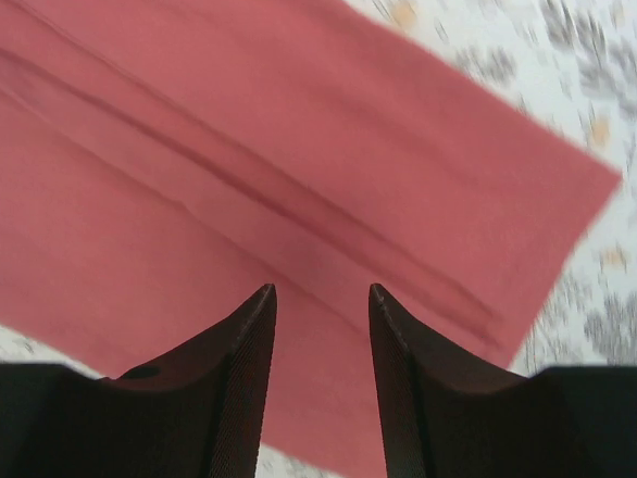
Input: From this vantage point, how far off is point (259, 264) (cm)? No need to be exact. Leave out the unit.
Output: 24
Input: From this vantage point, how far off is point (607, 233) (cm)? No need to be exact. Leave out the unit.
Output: 26
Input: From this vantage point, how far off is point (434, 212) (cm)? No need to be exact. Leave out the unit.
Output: 25
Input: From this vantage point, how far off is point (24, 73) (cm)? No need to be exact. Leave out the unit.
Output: 22
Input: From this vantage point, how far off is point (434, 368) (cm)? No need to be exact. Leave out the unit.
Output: 8
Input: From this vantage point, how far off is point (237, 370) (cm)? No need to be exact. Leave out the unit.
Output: 8
